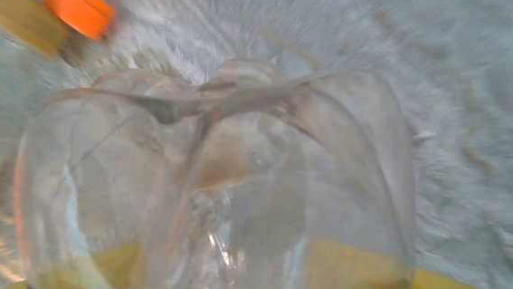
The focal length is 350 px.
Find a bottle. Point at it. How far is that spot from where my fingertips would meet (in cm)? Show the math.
Where the fingertips would meet: pixel (228, 260), depth ~ 9.3 cm
Bottle: pixel (166, 173), depth ~ 19.3 cm
Ahead = object depth - fingertip depth = 19.3 - 9.3 = 10.0 cm
Right of the fingertips ~ -3.3 cm
Down from the fingertips ~ -1.0 cm
Distance = sqrt(ahead**2 + right**2 + down**2) = sqrt(10.0**2 + (-3.3)**2 + (-1.0)**2) = 10.6 cm
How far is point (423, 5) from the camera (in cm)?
21.1
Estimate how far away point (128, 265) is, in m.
0.077
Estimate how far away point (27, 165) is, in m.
0.178
